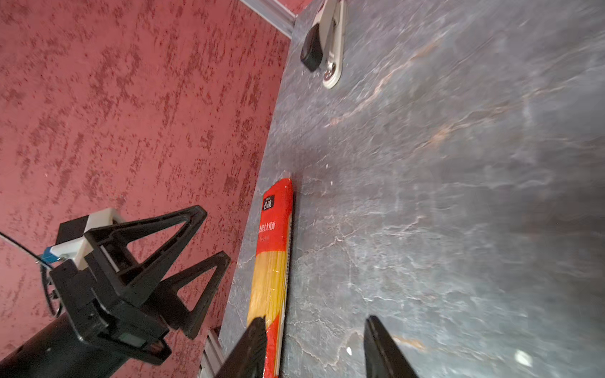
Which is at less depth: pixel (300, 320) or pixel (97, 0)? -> pixel (300, 320)
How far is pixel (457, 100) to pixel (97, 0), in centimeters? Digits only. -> 59.4
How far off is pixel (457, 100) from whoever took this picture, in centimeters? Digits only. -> 21.3
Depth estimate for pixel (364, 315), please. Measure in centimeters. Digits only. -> 23.4
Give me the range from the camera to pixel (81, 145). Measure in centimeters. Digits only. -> 43.0
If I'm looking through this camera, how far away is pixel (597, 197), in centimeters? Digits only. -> 13.1
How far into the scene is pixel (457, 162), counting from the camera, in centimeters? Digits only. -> 19.9
